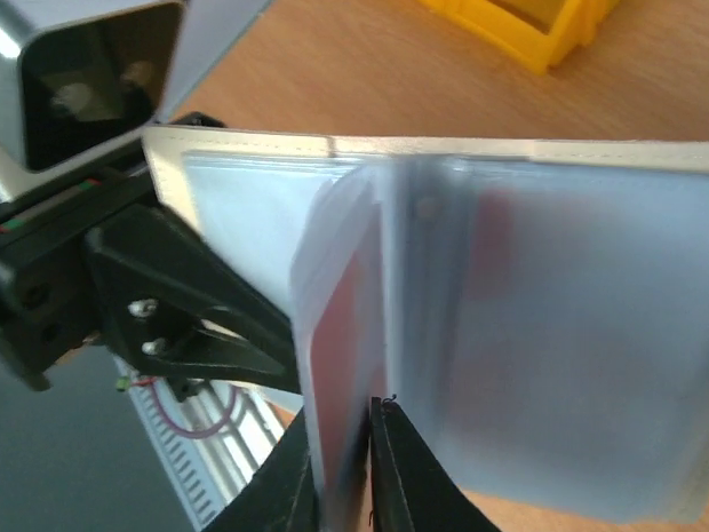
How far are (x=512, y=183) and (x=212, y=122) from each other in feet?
0.40

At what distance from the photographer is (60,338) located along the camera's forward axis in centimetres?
13.8

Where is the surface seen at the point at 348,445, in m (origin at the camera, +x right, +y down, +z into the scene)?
(-0.001, 0.034, 0.084)

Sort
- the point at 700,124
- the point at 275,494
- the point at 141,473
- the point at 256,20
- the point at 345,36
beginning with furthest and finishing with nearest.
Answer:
the point at 256,20, the point at 345,36, the point at 141,473, the point at 700,124, the point at 275,494

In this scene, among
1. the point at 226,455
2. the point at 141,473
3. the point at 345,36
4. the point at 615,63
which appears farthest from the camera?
the point at 345,36

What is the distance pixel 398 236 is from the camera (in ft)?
0.36

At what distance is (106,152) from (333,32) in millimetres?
444

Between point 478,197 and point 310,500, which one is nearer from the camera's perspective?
point 310,500

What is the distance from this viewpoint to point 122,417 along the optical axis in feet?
1.61

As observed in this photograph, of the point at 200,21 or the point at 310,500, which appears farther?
the point at 200,21

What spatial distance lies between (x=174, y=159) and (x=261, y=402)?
0.35 meters

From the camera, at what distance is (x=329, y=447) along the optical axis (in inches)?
2.94

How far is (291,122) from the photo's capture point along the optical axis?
19.98 inches

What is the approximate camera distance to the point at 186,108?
1.920 ft

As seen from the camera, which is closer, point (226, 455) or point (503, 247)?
point (503, 247)

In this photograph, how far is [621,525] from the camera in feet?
0.99

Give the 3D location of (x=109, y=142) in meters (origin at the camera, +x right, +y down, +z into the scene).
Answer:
(-0.067, -0.034, 0.120)

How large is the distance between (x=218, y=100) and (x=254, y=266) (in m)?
0.50

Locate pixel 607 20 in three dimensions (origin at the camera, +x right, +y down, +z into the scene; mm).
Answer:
(223, -216, 393)

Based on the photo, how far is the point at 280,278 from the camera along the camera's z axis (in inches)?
5.04

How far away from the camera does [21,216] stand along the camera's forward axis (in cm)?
12.1

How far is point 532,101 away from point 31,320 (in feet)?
1.34

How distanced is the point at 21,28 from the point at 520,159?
96mm
